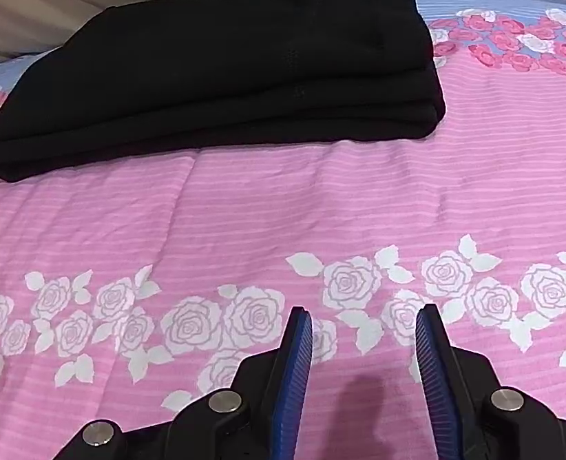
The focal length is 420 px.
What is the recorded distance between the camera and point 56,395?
0.15m

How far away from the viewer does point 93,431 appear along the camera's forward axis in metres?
0.07

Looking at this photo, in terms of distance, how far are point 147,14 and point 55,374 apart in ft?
1.00

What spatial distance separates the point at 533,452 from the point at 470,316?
3.90 inches

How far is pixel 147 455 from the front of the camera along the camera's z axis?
0.245 feet

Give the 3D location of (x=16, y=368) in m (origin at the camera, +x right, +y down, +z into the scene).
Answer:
(-0.128, 0.064, 0.166)

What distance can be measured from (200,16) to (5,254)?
0.736 ft

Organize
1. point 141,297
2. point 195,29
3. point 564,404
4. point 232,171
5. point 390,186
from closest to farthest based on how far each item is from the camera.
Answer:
point 564,404
point 141,297
point 390,186
point 232,171
point 195,29

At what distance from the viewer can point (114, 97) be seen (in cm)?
24.6

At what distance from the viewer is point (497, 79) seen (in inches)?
10.77

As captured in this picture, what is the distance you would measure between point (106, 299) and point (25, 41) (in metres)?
0.51

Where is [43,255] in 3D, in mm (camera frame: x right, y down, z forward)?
(-137, 15, 216)

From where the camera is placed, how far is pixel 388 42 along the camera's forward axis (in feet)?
0.72

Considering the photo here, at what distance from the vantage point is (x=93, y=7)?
44.4 centimetres

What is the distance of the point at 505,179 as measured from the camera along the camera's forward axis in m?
0.20

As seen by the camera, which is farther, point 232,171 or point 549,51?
point 549,51

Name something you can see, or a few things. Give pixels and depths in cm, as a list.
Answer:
- pants [222, 83]: 23.4 cm

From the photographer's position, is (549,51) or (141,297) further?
(549,51)
